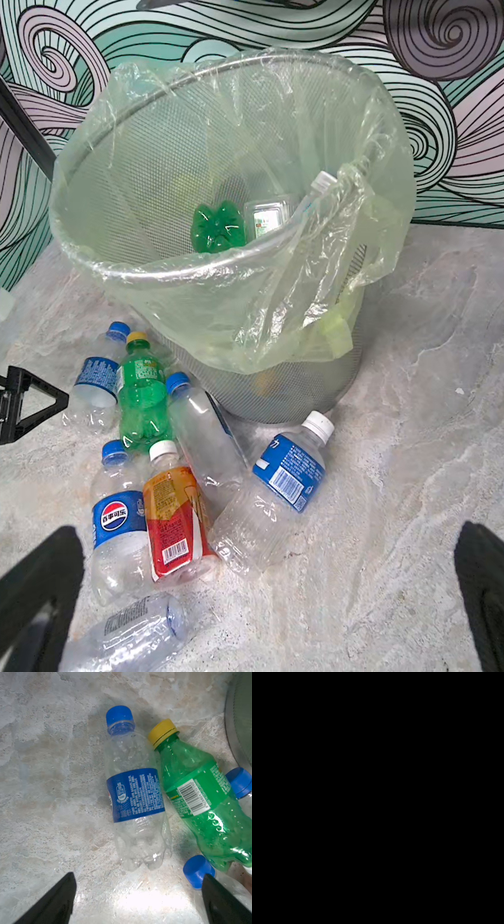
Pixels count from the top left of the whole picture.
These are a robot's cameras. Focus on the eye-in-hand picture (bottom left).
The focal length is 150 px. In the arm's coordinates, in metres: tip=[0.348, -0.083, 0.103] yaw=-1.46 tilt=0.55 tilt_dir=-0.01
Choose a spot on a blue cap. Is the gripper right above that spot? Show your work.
Blue cap: pixel (197, 870)
Where the gripper would land: (133, 855)
Gap right in the picture: about 0.068 m
Gap up in the picture: about -0.020 m
Picture right, in the arm's axes = (cos(yaw), sin(yaw)) = (cos(-1.46), sin(-1.46)) = (0.111, -0.994)
Picture up, in the arm's axes = (-sin(yaw), cos(yaw)) = (0.994, 0.111)
Move = gap right * picture right + gap up * picture up = 0.068 * (0.111, -0.994) + (-0.020) * (0.994, 0.111) = (-0.012, -0.070) m
Goal = tip + move = (0.348, -0.083) + (-0.012, -0.070) = (0.336, -0.153) m
Distance to move = sqrt((-0.012)^2 + (-0.070)^2) = 0.071 m
Lined up (within 0.02 m)? 0.071 >= 0.02, so no
